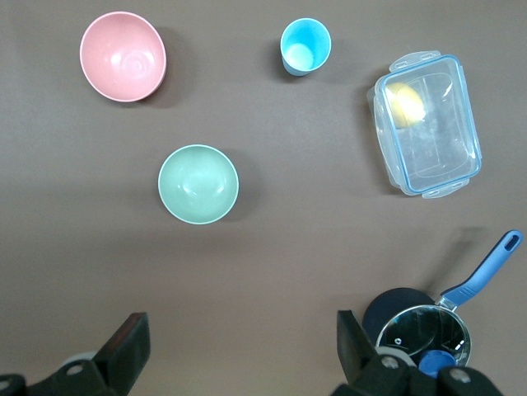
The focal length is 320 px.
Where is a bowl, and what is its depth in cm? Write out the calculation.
Location: (123, 55)
Endpoints: (80, 56), (165, 56)
Size in pixels = 165 − 80 = 85 px
Actual size ≈ 13.1 cm
Depth = focal length × actual size ÷ size in pixels = 320 × 13.1 ÷ 85 = 49.3 cm
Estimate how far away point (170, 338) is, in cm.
63.9
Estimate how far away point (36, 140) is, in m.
0.570
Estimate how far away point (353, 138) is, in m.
0.587
